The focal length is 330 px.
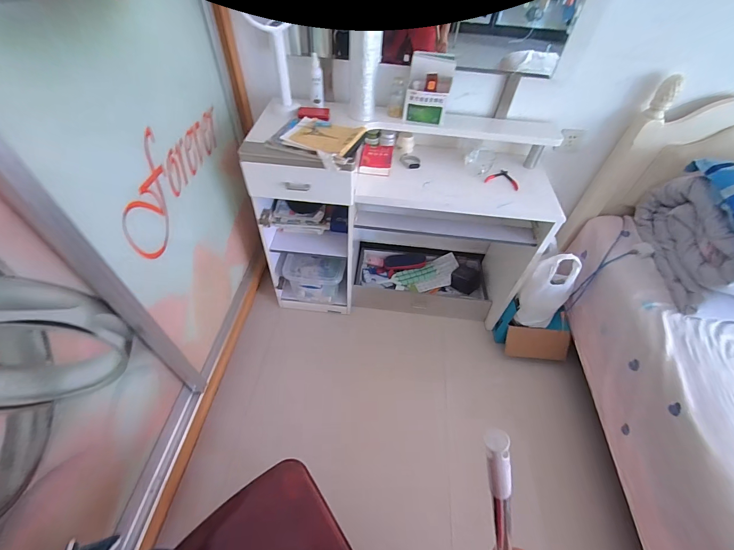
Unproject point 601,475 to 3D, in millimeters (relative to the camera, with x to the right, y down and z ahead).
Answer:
(883, 757, 1249)

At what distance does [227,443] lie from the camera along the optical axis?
53.06 inches

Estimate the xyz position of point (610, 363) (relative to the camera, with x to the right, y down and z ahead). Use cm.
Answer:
(90.0, 32.6, 122.8)

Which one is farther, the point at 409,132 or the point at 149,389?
the point at 409,132

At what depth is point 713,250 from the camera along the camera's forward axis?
1064mm

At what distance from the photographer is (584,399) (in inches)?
53.12

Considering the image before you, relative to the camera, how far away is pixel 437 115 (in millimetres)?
1158

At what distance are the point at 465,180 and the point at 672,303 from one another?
835mm

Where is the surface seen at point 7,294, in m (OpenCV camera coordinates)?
(-0.633, 0.035, 0.584)

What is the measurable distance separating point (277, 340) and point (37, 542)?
0.946 metres

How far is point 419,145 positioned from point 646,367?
3.549 ft

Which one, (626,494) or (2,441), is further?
(626,494)

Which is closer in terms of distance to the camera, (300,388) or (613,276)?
(613,276)

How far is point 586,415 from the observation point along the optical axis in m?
1.341

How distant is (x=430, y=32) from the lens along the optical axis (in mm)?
2181

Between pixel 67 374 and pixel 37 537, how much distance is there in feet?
1.103

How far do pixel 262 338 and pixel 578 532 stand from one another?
58.90 inches

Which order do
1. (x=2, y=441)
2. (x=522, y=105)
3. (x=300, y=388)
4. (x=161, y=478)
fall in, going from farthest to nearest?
1. (x=300, y=388)
2. (x=522, y=105)
3. (x=161, y=478)
4. (x=2, y=441)

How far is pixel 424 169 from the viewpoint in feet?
3.875

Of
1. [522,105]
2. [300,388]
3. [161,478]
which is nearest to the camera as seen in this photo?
[161,478]

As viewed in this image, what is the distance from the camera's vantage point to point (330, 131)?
40.58 inches

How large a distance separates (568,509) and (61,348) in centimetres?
176.6

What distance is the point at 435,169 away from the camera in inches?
46.92
